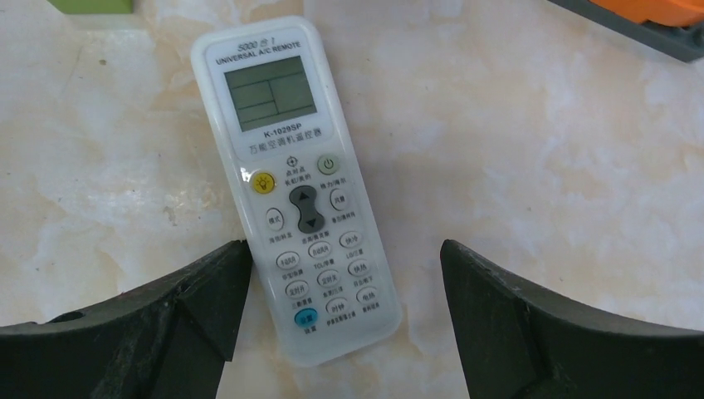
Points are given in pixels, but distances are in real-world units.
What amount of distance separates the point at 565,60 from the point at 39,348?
8.89 inches

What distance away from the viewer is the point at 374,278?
0.141m

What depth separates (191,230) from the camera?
0.487 feet

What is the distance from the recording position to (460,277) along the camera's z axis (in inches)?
4.91

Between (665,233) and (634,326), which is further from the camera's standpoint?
(665,233)

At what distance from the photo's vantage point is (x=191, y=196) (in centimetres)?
14.9

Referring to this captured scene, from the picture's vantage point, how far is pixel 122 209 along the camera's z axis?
0.143 m

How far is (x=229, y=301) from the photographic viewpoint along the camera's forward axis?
4.95 inches

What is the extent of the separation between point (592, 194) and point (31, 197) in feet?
0.839

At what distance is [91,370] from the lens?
6.0 centimetres

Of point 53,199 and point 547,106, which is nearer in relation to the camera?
point 53,199

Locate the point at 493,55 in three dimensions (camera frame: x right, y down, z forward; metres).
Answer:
(0.070, -0.072, 0.176)

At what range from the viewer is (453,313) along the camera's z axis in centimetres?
13.2

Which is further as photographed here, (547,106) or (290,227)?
(547,106)

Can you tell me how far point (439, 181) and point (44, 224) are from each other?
16.5 cm

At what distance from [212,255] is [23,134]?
0.297ft

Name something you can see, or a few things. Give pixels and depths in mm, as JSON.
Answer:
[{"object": "white remote control", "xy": [299, 191], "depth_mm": 133}]

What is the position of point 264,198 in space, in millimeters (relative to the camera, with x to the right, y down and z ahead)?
(-32, -1, 133)
